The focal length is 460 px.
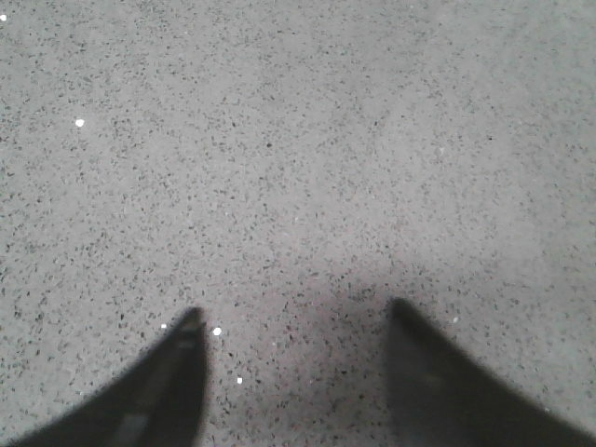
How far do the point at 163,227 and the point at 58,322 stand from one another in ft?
0.237

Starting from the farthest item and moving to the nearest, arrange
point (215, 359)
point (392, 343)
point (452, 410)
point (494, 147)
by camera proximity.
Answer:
1. point (494, 147)
2. point (215, 359)
3. point (392, 343)
4. point (452, 410)

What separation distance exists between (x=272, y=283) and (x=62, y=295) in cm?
11.2

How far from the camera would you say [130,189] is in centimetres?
27.3

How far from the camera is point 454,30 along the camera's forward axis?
13.68 inches

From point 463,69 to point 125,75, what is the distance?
23.5cm

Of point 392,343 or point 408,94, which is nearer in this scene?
point 392,343

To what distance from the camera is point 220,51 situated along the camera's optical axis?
0.320 m

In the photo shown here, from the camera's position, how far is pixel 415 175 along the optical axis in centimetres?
29.4

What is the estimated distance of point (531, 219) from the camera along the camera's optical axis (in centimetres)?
28.9

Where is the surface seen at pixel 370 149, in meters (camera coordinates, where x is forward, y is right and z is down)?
(0.299, 0.049, -0.041)

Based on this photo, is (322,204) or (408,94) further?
(408,94)

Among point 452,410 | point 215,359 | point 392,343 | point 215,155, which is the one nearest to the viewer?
point 452,410

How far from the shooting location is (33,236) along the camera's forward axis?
0.845 feet

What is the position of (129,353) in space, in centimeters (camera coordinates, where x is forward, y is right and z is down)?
(23.8, -8.5, 7.3)

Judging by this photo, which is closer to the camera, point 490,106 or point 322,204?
point 322,204

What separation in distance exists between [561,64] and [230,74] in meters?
0.243

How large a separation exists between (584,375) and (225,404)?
19.5 cm

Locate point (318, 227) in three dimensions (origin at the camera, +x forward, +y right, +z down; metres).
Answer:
(0.274, 0.014, 0.009)

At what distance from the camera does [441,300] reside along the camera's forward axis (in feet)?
0.864

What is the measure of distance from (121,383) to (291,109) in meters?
0.248

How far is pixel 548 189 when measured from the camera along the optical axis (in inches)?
11.78

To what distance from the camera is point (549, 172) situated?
304mm
